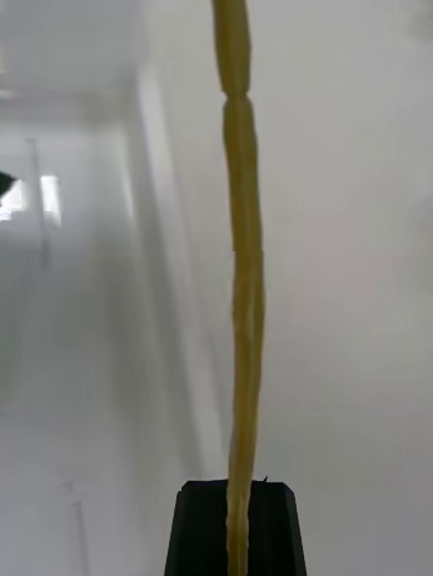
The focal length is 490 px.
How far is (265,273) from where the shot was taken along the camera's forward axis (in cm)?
32.4

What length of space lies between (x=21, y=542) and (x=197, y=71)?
0.299m

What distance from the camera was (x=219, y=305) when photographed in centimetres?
30.7

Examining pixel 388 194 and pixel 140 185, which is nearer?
pixel 140 185

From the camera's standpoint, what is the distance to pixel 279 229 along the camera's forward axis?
13.20 inches

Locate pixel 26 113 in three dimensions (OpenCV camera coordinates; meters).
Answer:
(-0.108, -0.100, 0.277)

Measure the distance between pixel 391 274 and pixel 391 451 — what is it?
0.410ft

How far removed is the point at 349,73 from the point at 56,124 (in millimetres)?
248

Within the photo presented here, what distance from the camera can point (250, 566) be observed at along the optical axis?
0.290 ft

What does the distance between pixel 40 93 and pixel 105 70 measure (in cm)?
3.9

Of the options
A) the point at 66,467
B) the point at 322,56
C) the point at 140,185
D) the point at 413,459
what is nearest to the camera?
the point at 66,467

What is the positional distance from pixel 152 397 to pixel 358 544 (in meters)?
0.160

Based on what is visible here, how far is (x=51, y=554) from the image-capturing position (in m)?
0.240

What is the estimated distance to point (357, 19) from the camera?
0.413 metres

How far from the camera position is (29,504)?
0.791ft

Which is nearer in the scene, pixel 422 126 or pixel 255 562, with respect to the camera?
pixel 255 562

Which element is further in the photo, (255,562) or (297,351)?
(297,351)

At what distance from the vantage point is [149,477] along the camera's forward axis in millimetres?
264

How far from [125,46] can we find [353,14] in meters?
0.248

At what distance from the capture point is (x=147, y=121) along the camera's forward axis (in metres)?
0.273

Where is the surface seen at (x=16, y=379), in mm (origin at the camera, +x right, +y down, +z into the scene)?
(-99, 45, 251)

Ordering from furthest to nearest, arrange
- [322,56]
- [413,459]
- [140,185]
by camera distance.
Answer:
[322,56], [413,459], [140,185]

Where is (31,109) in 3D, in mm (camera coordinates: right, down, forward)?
(-106, -103, 277)
